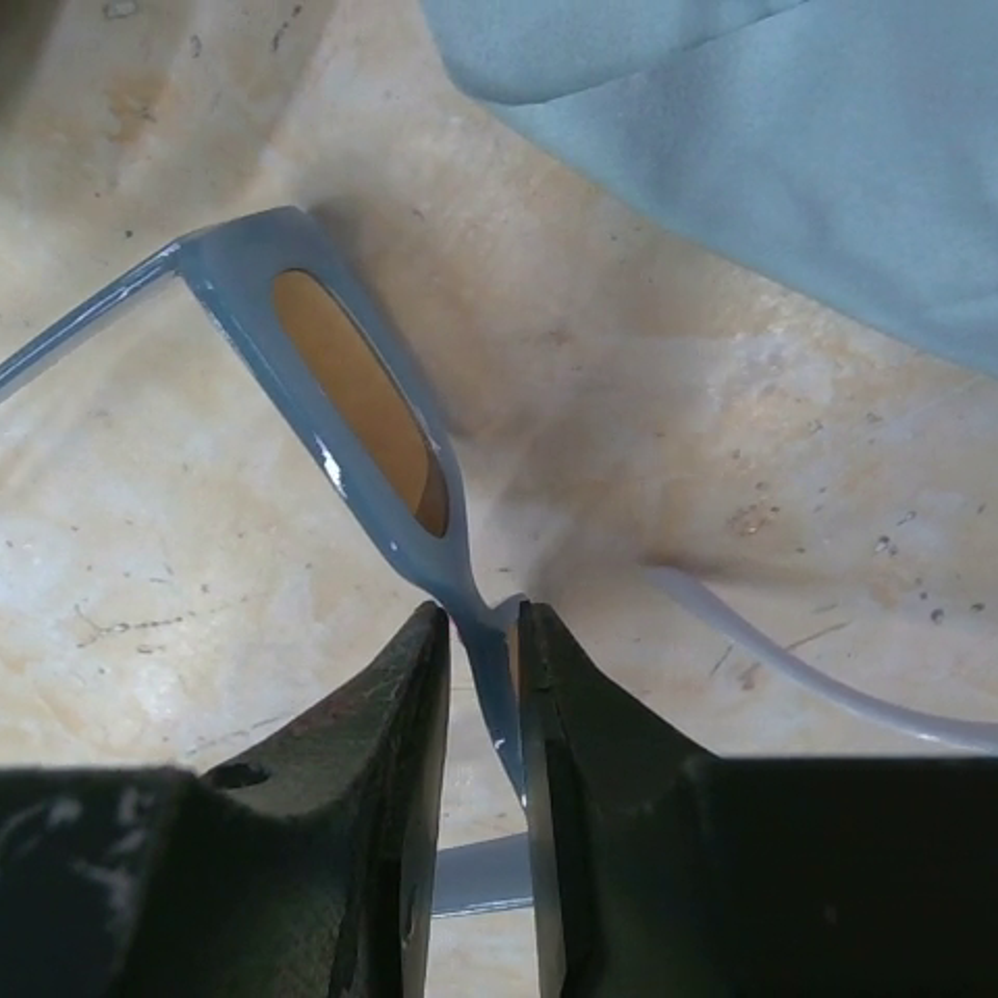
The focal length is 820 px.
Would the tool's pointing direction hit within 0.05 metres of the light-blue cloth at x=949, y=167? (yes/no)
no
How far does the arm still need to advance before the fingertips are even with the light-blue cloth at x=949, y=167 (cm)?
I'd say 3.7 centimetres.
